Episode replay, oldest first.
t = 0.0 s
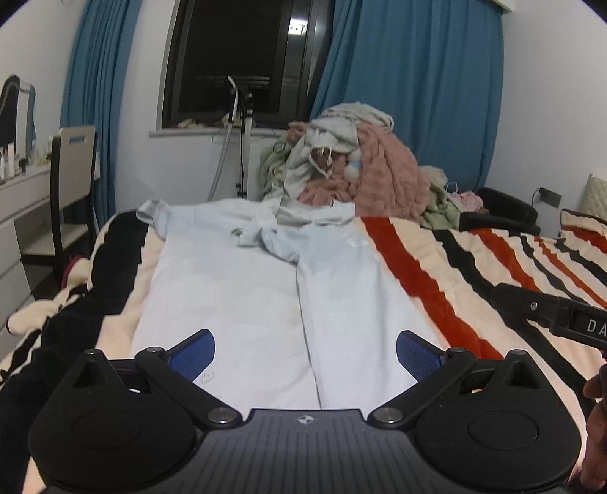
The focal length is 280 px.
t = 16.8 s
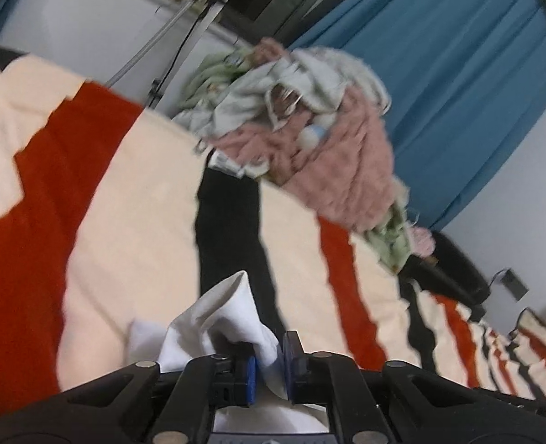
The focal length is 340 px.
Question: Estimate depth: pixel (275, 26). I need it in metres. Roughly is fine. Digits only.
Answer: 1.5

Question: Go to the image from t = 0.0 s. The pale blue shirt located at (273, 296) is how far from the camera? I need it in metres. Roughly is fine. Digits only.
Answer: 0.4

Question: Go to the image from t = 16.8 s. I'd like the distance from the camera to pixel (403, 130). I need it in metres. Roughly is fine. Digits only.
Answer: 1.7

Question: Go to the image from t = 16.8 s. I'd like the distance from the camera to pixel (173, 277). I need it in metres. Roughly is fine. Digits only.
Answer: 0.3

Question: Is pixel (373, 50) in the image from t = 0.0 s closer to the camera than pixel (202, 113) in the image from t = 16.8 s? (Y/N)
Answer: N.

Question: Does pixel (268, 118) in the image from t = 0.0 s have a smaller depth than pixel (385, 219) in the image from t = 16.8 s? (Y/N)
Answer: N.

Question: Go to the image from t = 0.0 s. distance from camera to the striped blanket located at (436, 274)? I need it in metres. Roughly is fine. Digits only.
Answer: 0.6

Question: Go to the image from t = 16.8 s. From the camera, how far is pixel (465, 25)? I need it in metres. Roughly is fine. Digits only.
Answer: 1.4

